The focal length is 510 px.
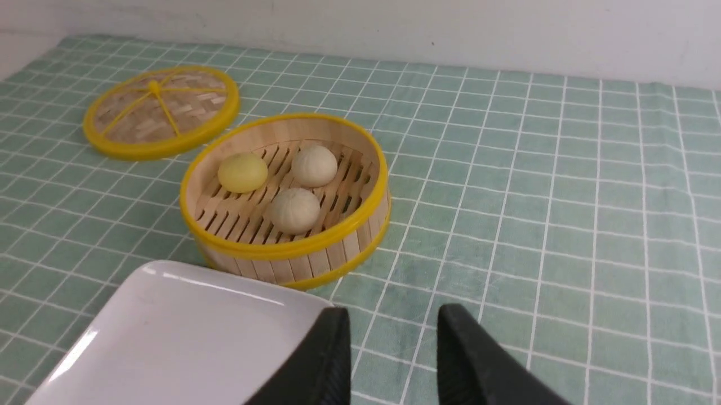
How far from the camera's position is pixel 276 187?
0.591 meters

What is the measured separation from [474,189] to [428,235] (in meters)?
0.091

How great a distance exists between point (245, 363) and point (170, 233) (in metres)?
0.211

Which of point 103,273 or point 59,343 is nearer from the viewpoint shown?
point 59,343

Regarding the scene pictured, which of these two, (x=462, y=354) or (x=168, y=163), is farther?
(x=168, y=163)

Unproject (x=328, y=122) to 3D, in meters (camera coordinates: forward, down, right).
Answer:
(0.625, -0.109, -0.053)

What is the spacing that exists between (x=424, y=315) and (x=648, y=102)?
0.451 meters

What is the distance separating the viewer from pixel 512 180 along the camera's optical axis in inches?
23.83

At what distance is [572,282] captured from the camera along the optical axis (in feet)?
1.630

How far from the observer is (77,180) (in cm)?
68.6

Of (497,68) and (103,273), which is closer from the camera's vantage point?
(103,273)

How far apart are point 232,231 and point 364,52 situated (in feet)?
1.454

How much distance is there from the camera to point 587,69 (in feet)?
2.445

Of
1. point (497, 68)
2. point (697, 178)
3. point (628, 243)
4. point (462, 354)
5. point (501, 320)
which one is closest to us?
point (462, 354)

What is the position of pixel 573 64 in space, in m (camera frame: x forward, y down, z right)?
(0.748, -0.215, 0.294)

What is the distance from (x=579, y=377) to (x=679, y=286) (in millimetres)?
143

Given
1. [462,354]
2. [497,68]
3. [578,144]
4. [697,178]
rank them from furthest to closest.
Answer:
1. [497,68]
2. [578,144]
3. [697,178]
4. [462,354]

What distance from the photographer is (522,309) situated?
48.2 cm

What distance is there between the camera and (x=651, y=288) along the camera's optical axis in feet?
1.589

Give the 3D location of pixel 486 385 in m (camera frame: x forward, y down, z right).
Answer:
(0.081, 0.028, 0.018)

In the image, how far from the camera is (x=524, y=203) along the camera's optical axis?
57.7 cm

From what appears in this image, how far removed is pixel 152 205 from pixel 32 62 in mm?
577

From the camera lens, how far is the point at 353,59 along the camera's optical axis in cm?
85.4
